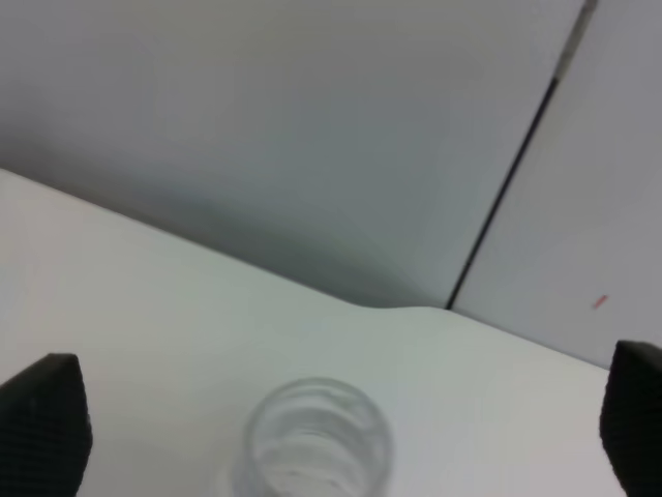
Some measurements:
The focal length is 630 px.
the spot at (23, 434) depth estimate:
10 cm
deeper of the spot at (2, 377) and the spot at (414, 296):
The spot at (414, 296)
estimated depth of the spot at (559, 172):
38 cm
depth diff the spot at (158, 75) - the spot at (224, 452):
14 cm
